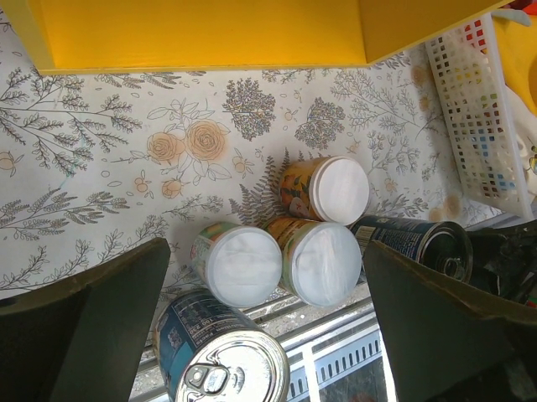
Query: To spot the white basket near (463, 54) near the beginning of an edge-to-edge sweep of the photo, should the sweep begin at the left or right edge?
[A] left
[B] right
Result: B
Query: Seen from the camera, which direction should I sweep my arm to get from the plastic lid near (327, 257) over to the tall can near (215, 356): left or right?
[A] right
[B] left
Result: B
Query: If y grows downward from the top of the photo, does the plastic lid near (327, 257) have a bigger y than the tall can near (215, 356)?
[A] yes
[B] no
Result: B
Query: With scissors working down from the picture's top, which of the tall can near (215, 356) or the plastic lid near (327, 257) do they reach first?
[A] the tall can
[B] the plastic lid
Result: B
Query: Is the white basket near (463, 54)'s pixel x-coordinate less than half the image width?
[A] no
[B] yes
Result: A
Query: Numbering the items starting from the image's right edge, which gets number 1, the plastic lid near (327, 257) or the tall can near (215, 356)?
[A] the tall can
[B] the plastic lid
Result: B
